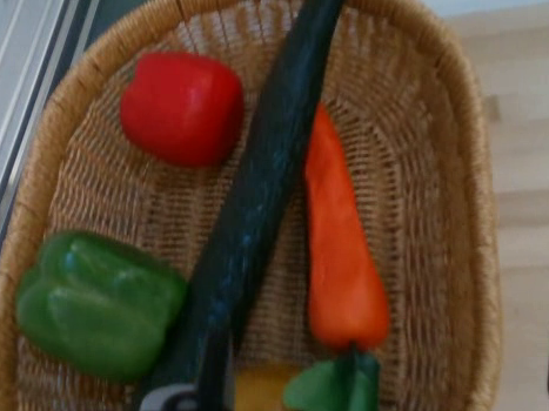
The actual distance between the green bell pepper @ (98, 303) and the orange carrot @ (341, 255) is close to 13.0 centimeters.
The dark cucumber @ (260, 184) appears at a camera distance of 39.6 centimeters.
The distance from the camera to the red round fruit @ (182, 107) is 41.7 centimeters.
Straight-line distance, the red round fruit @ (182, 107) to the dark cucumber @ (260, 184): 6.9 centimeters.
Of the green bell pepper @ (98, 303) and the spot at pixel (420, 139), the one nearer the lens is the green bell pepper @ (98, 303).
